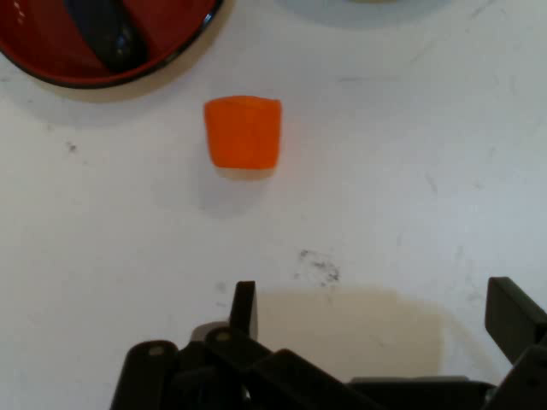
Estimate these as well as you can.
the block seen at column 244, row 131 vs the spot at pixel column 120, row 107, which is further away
spot at pixel column 120, row 107
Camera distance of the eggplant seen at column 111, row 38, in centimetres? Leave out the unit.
40
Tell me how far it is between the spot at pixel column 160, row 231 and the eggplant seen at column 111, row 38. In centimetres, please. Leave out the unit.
16
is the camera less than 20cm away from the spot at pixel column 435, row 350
No
